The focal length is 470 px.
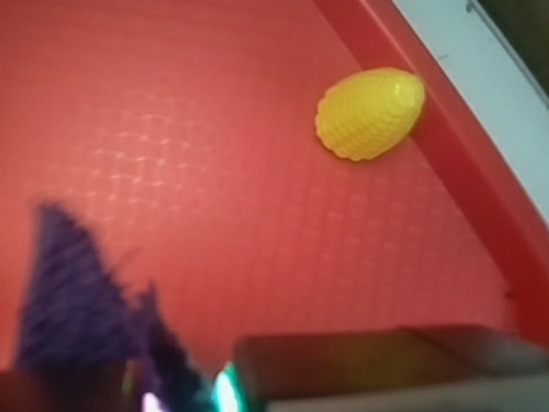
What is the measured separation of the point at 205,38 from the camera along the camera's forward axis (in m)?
0.18

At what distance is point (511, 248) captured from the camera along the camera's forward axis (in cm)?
19.2

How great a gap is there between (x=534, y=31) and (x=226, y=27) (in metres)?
0.13

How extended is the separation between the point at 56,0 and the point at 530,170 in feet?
0.68

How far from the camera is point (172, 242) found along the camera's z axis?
0.581ft

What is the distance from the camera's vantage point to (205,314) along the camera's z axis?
0.582ft

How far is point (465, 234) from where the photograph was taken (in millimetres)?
199

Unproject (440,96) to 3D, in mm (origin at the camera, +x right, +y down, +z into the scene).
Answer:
(61, -40, 182)

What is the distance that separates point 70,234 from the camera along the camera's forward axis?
17.0 cm

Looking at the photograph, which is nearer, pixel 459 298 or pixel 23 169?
pixel 23 169

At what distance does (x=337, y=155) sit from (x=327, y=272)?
1.80 inches

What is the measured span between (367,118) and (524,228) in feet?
0.25

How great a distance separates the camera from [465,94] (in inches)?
8.14

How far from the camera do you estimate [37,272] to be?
0.545ft

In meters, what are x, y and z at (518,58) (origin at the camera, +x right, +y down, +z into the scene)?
(0.105, -0.063, 0.213)

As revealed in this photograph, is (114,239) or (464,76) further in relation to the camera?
(464,76)

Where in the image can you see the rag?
(93,312)
